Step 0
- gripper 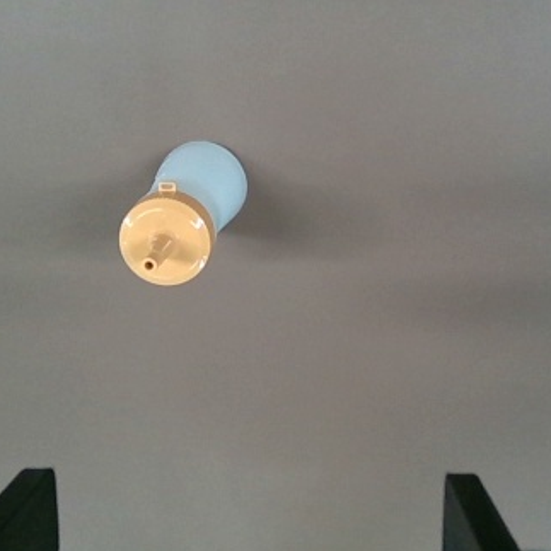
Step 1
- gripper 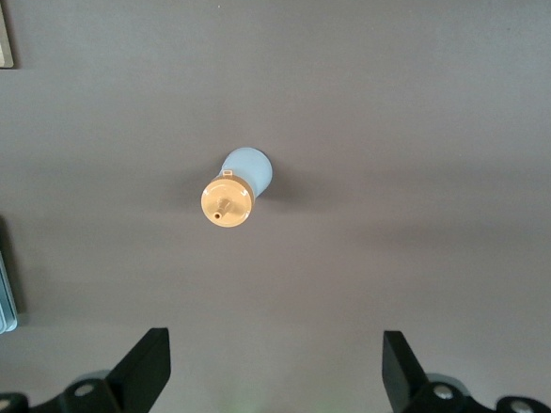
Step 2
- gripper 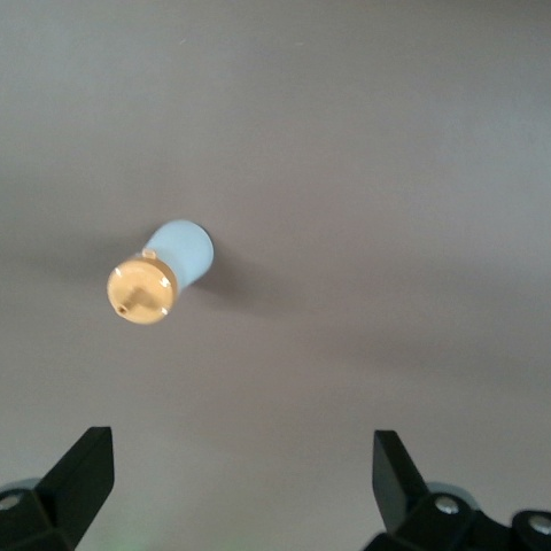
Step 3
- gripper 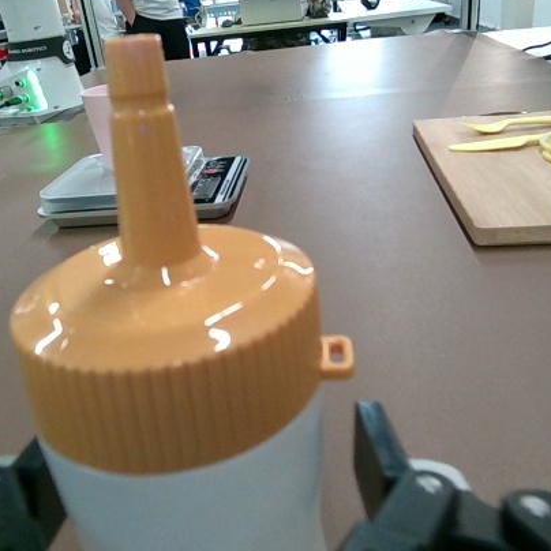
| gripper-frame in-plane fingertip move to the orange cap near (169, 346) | left: 0.00 m, then up: 0.05 m |
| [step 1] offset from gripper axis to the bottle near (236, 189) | left: 0.06 m, then up: 0.05 m |
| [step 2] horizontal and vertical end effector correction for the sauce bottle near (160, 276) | left: 0.08 m, then up: 0.04 m |
